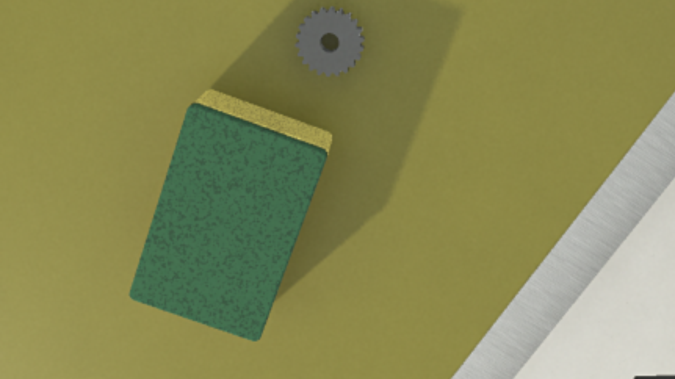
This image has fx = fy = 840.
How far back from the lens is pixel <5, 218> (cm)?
44.2
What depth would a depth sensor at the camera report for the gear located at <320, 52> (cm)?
39.6
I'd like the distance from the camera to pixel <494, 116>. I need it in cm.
40.9
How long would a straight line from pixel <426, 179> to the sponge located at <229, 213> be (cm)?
10.1
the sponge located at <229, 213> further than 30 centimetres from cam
yes
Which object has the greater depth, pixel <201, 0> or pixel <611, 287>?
pixel <611, 287>
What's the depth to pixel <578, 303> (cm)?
120.1
